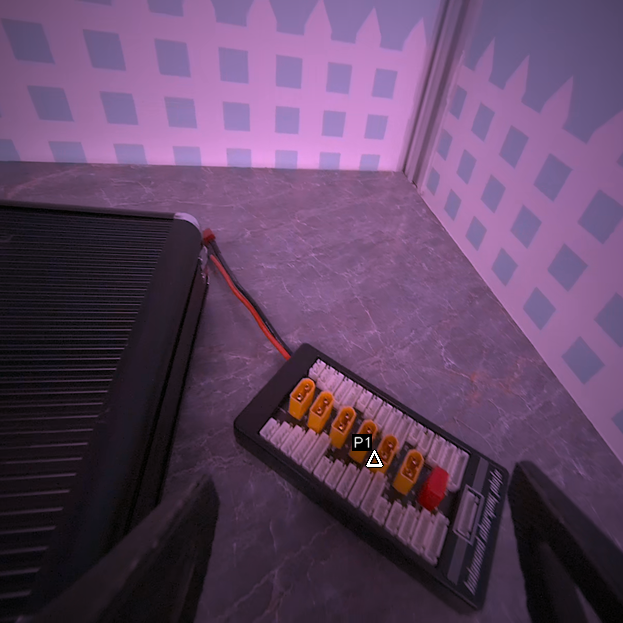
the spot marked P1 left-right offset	0.8 cm right.
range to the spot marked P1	18.4 cm.
